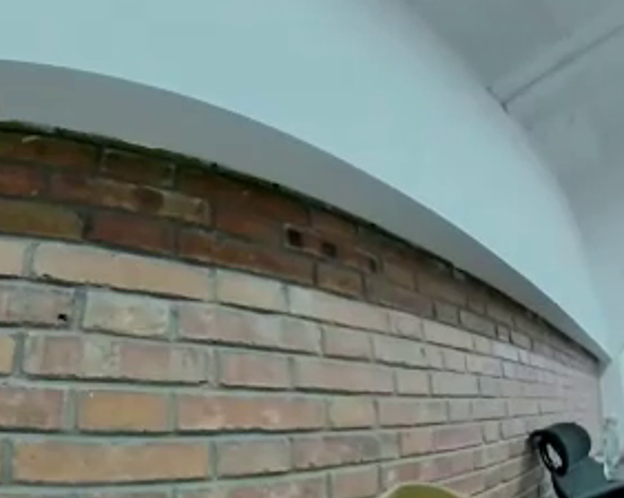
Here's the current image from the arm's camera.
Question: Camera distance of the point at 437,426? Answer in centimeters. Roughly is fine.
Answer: ~62 centimeters.

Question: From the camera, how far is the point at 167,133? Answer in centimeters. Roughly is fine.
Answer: ~42 centimeters.

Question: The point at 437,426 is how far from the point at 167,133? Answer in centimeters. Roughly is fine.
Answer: ~70 centimeters.

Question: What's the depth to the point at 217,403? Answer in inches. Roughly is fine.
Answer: ~14 inches.

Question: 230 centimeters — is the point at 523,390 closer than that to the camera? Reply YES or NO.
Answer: YES.

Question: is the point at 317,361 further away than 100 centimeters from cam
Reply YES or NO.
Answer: NO.

